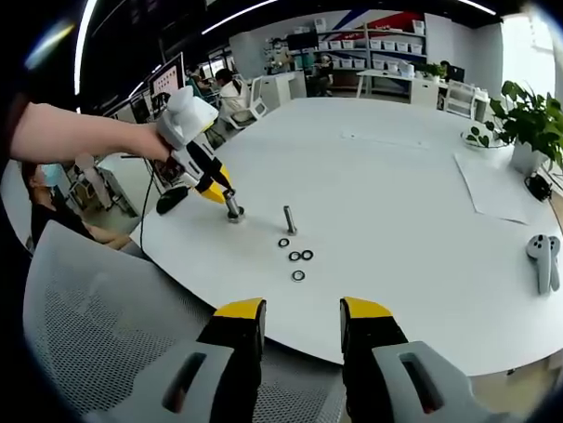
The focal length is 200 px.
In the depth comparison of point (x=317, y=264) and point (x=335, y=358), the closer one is point (x=335, y=358).
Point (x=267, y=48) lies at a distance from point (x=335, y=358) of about 5812 millimetres.
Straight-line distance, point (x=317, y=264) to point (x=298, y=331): 106 millimetres.
